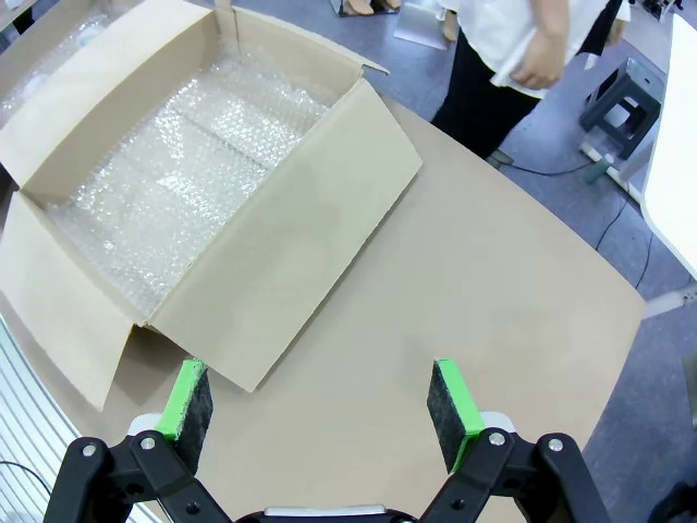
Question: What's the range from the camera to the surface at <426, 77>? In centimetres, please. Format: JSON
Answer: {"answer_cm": 168.6}

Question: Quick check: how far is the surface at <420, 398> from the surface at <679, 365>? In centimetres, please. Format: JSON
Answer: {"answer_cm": 168.2}

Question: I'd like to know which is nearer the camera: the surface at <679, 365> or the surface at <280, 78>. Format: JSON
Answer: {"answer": "surface at <280, 78>"}

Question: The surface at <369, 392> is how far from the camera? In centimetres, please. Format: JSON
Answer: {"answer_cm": 39.8}

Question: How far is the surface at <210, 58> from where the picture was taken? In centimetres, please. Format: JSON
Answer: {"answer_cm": 48.8}

